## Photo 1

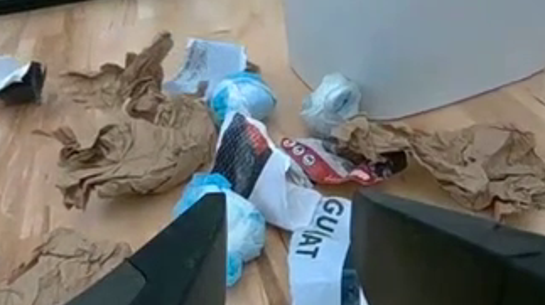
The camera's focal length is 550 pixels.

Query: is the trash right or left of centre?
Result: left
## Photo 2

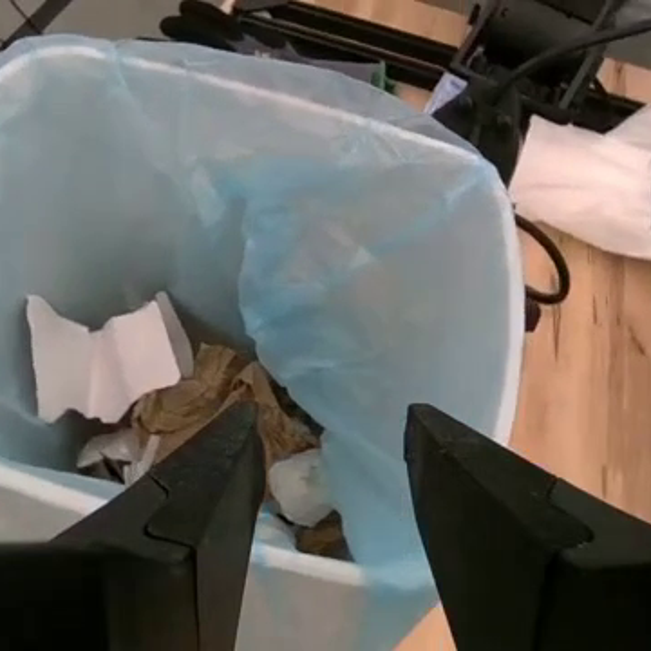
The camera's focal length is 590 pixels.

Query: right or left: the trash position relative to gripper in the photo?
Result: left
